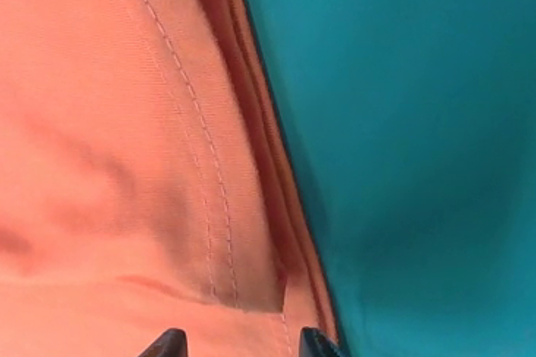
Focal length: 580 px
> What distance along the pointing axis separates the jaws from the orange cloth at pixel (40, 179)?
2.2 inches
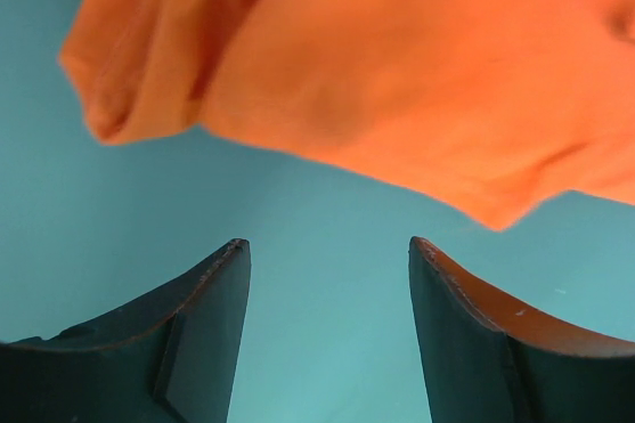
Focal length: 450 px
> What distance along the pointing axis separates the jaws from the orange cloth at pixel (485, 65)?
2.8 inches
